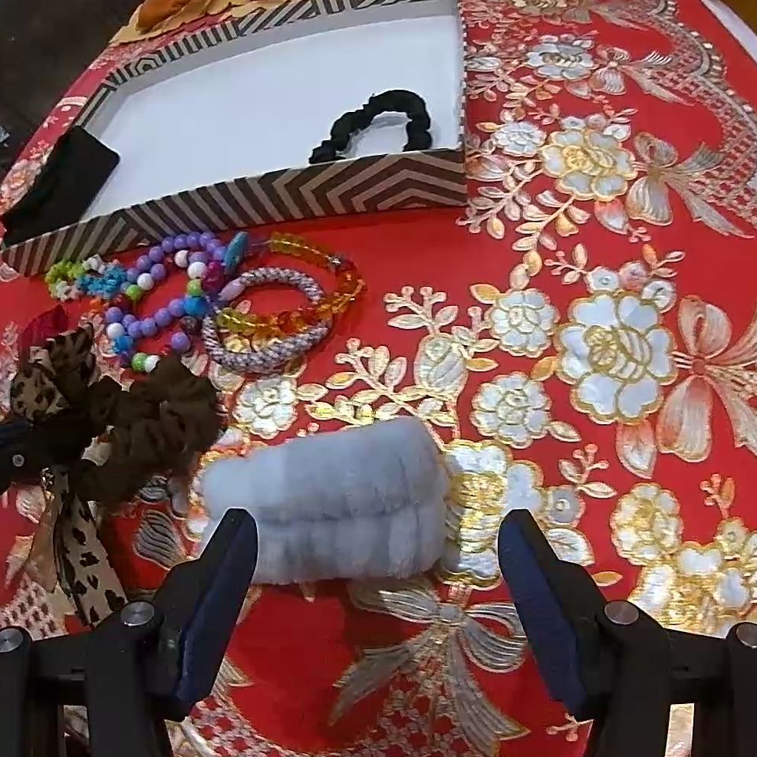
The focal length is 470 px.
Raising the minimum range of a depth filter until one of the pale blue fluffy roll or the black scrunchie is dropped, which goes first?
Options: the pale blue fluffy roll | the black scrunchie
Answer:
the pale blue fluffy roll
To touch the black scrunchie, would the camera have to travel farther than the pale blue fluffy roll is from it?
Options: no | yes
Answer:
yes
